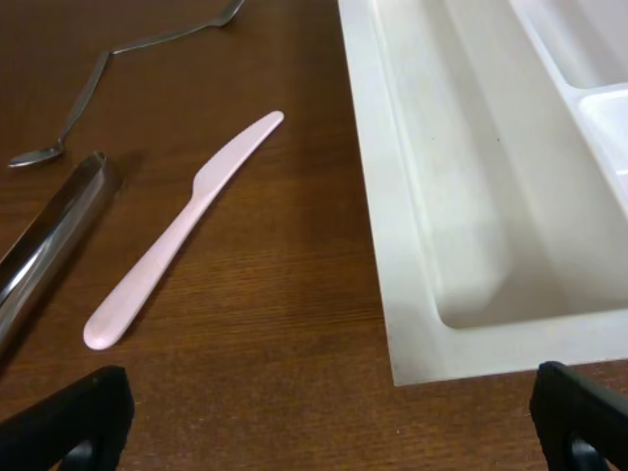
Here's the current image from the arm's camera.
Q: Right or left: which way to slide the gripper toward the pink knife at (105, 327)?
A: Left
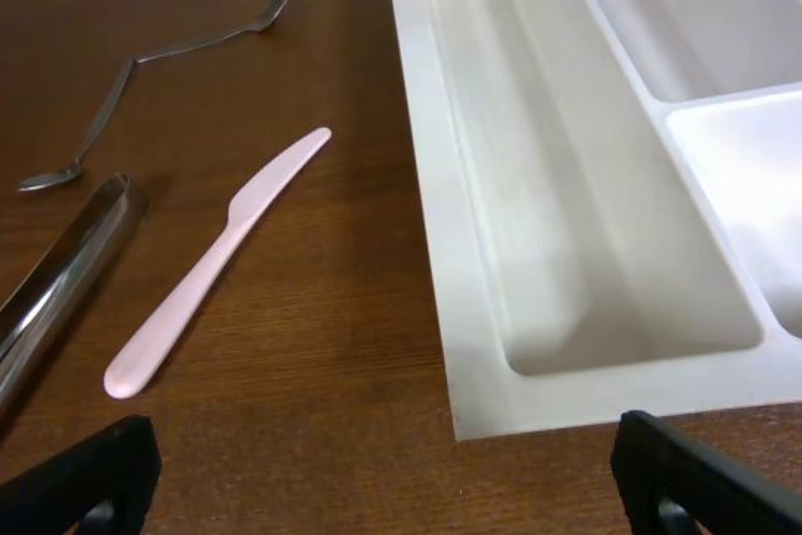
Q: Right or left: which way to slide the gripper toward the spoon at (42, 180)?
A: Left
